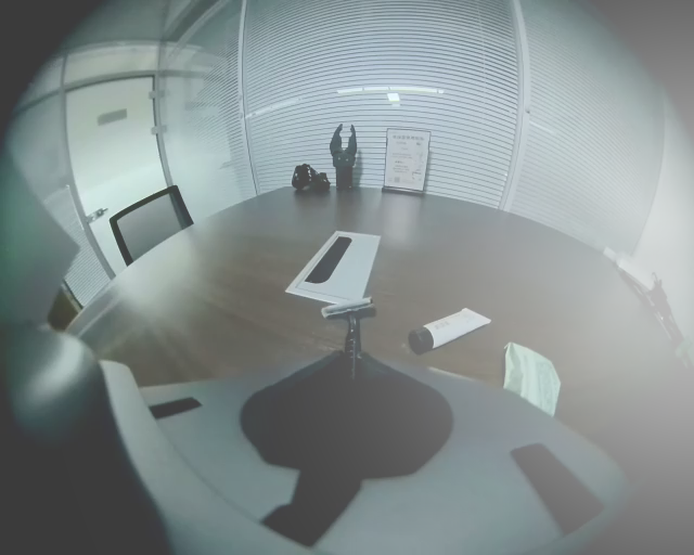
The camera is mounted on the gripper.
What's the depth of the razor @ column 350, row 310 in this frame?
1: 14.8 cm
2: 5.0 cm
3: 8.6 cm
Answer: 1
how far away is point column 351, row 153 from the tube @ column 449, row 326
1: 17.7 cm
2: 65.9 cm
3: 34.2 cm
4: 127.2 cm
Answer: 2
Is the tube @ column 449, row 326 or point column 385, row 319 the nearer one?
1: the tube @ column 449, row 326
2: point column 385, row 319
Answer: 1
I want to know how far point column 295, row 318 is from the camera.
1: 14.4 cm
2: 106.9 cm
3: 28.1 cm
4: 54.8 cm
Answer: 1
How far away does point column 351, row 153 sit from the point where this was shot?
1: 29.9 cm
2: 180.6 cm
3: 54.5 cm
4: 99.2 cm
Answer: 3
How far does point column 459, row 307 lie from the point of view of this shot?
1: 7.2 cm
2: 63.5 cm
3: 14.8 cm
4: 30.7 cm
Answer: 3
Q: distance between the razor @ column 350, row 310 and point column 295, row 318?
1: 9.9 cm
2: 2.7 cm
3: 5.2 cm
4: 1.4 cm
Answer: 3
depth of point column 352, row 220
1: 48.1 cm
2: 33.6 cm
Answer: 2
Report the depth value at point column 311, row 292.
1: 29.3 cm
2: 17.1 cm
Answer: 2
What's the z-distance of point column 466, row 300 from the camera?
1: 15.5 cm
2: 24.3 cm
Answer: 1
